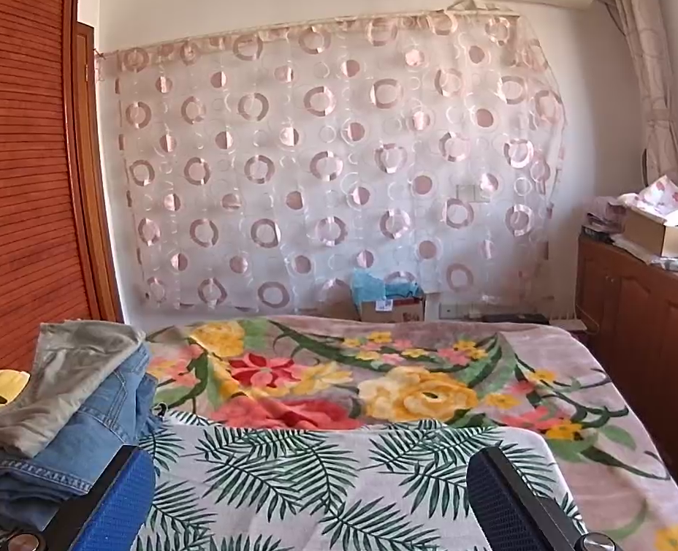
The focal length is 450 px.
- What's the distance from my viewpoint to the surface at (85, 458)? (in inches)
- approximately 14.1 in
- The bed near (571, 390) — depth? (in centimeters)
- approximately 104.6 cm
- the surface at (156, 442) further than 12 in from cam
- yes
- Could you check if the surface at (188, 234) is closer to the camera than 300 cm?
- yes
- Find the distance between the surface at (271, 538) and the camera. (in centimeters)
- approximately 33.8 cm
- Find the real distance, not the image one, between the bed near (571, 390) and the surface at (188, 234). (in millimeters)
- approximately 1885 mm
